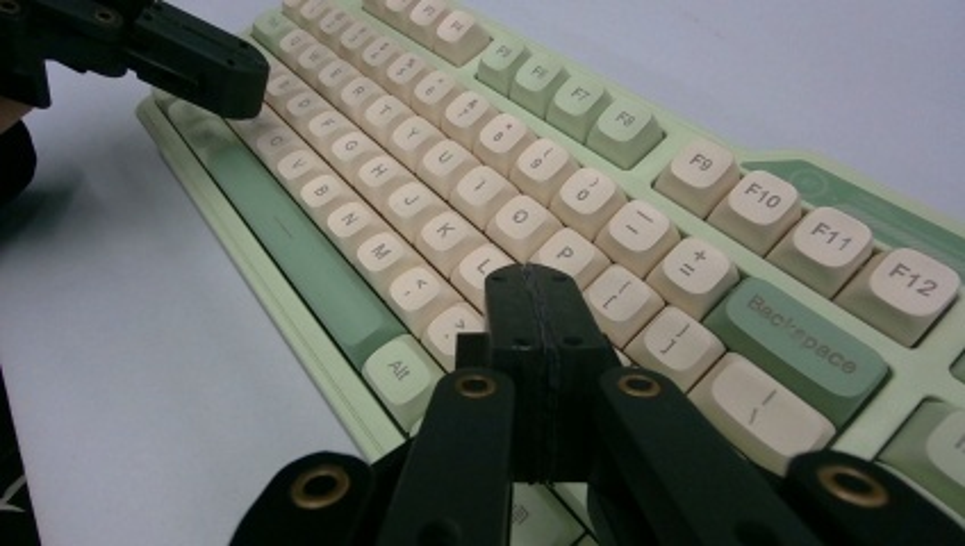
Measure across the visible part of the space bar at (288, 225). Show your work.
Real span ≈ 1.7 cm
Endpoints: (263, 245), (303, 214)
Span in the image = √((303 − 263)² + (245 − 214)²) = 51 px
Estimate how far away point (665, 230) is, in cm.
13.4
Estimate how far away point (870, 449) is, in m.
0.11
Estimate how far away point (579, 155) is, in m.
0.16
